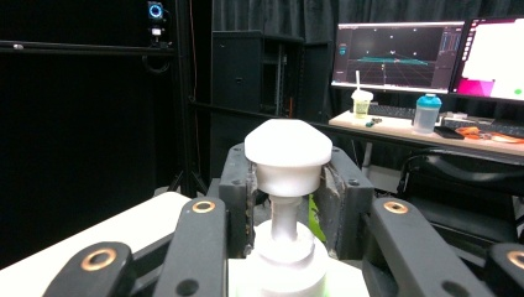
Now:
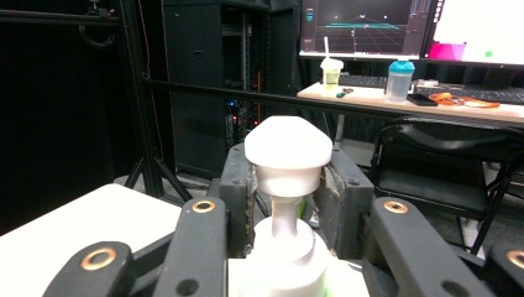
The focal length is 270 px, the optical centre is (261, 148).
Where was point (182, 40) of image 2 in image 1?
[225, 68]
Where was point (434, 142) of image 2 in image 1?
[460, 174]
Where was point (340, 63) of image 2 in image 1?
[370, 95]
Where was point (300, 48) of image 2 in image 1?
[333, 79]
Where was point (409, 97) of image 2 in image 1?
[436, 129]
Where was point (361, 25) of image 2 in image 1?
[391, 60]
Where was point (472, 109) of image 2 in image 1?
[499, 144]
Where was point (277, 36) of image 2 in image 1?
[311, 66]
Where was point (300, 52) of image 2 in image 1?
[332, 82]
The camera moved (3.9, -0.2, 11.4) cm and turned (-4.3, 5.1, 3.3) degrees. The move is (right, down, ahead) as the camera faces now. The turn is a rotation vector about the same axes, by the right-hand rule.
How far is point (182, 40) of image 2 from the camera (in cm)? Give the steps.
Same point in image 1: (225, 68)
Lens distortion: small
With the camera's turn undone = (225, 68) rotated by (4.3, -5.1, -3.3) degrees = (194, 47)
Parallax in x = 194 - 182 = 12 px
Pixels from centre = 194 - 261 = -67 px
Depth = (focal length × move right - pixels from centre × move ahead) / parallax = (270 × 3.9 - (-67) × 11.4) / 12 = (1053 - (-763.8)) / 12 = 1816.8 / 12 = 151.4 cm
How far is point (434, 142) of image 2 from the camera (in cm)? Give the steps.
Same point in image 1: (460, 174)
Lens distortion: small
With the camera's turn undone = (460, 174) rotated by (4.3, -5.1, -3.3) degrees = (425, 143)
Parallax in x = 425 - 434 = -9 px, too small to triangulate
Estimated depth ≈ 95.0 cm
